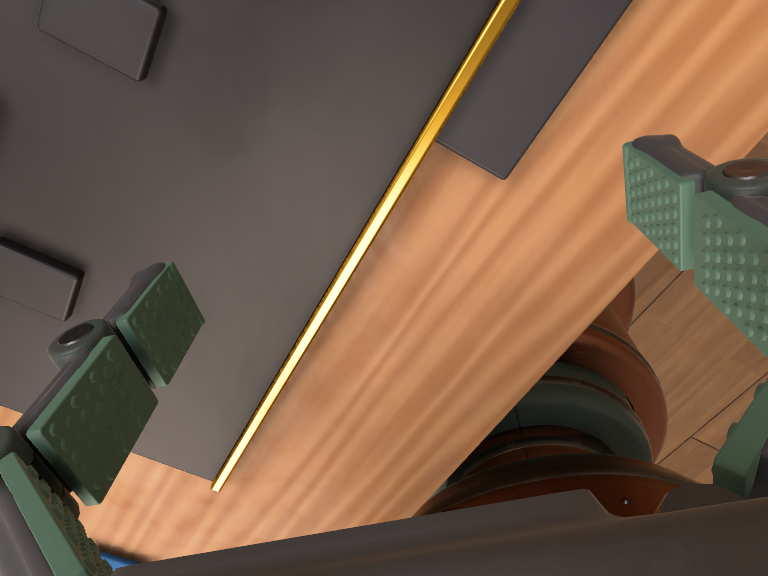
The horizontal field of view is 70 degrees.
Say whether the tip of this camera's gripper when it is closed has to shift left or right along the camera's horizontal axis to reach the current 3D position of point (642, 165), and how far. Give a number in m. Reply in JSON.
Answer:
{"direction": "right", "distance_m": 0.064}

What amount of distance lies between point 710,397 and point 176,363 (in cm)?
141.7

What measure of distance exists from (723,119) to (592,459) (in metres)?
0.34

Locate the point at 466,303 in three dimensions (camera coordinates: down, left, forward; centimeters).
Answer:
(0.8, -4.3, 28.5)

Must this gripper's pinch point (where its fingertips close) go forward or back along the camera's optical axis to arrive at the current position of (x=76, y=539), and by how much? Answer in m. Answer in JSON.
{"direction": "back", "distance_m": 0.084}

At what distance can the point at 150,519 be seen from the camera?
381 mm

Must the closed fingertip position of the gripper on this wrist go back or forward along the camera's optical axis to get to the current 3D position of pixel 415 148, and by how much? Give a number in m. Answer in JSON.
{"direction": "forward", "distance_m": 0.056}

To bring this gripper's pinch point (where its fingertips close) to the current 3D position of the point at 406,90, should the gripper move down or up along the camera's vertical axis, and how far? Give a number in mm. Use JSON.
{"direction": "up", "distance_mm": 64}

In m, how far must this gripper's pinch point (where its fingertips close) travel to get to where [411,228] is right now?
0.10

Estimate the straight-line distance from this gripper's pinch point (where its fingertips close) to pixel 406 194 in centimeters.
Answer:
9.0

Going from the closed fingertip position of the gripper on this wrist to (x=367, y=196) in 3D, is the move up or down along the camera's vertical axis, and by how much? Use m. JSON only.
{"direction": "up", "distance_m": 0.026}

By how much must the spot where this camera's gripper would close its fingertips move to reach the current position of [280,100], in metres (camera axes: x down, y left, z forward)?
(-0.061, 0.045, 0.052)

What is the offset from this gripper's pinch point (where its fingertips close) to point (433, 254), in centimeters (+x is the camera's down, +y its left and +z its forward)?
(-0.2, -2.1, 10.1)

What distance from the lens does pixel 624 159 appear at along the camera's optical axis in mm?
153

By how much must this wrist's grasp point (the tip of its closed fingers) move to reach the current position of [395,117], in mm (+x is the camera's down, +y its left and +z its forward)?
(-55, -2, 55)

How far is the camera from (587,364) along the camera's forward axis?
2.130 ft

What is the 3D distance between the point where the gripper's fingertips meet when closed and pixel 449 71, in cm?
8.7

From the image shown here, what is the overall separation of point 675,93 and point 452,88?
97 millimetres

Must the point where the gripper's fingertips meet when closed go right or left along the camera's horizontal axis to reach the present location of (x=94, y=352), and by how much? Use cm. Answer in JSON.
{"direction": "left", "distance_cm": 7.4}

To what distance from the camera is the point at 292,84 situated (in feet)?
0.72
